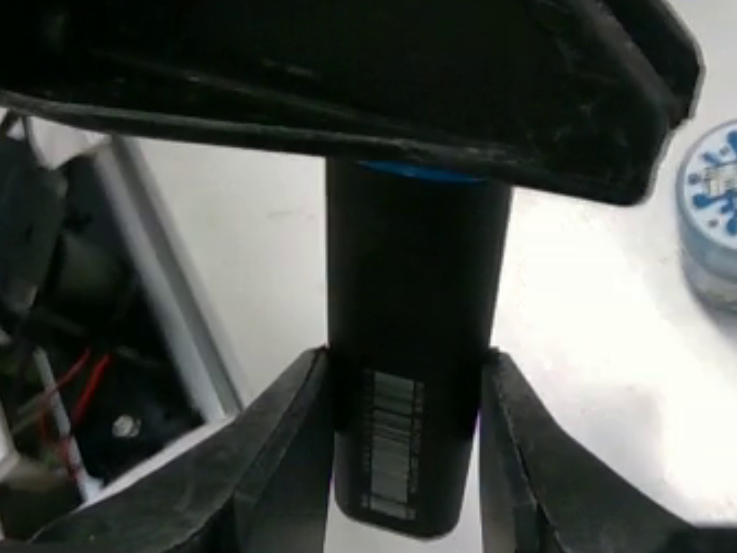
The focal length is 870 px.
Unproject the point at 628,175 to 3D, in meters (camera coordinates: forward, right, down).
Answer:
(0.097, 0.030, -0.012)

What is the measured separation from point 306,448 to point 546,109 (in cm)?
5.2

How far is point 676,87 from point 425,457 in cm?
7.3

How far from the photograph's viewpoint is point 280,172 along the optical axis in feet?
1.648

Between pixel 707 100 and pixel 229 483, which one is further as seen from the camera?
pixel 707 100

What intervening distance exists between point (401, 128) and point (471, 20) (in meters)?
0.016

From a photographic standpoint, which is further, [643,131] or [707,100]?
[707,100]

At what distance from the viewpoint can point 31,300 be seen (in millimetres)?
410

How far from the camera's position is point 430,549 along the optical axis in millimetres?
399

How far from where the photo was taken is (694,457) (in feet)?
1.214

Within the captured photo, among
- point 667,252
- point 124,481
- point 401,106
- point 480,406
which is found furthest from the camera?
point 124,481

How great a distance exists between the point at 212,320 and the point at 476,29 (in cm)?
40.5

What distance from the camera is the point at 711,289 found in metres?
0.371

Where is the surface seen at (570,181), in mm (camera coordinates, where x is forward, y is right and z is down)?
(100, 24, -11)

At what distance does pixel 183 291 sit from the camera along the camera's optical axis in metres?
0.498

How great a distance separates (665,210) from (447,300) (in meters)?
0.320

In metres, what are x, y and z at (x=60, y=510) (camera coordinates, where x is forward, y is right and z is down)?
(0.476, -0.164, 0.124)

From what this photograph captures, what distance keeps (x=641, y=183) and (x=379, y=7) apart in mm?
36

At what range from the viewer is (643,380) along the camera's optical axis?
1.277 feet

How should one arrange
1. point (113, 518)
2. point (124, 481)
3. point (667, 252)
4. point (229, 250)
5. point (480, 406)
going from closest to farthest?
point (113, 518)
point (480, 406)
point (667, 252)
point (124, 481)
point (229, 250)

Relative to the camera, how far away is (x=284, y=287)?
475 mm

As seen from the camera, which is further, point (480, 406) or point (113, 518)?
point (480, 406)

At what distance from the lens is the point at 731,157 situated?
34.0 centimetres
